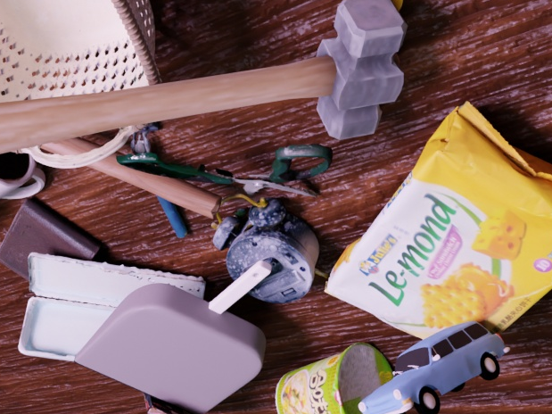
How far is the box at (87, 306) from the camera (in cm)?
91.2
